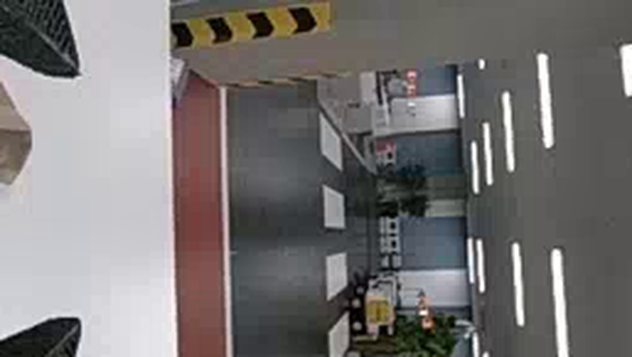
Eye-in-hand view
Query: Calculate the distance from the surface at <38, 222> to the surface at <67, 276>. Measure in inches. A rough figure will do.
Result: Approximately 2 in.
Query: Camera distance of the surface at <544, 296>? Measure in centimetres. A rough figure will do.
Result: 679 cm, roughly.
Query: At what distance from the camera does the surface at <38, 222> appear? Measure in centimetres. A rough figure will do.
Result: Its depth is about 43 cm.
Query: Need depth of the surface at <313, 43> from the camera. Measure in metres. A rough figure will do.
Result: Maybe 2.54 m.
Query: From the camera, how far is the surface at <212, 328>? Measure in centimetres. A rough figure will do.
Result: The surface at <212, 328> sits about 290 cm away.
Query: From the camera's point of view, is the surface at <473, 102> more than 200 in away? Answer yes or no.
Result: yes
